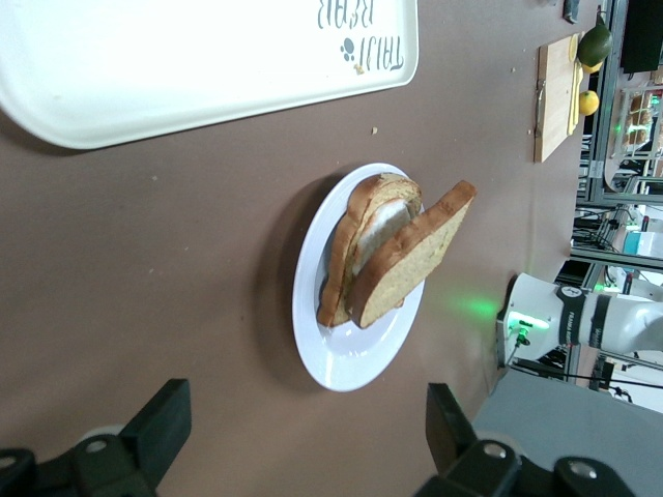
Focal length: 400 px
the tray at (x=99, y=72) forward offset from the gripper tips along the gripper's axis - 5.8 cm
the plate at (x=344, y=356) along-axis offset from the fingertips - 21.8 cm
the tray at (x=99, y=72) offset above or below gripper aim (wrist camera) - 15.2 cm up
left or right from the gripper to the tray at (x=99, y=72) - Left
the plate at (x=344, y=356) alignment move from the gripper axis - 1.9 cm right; 5.7 cm down
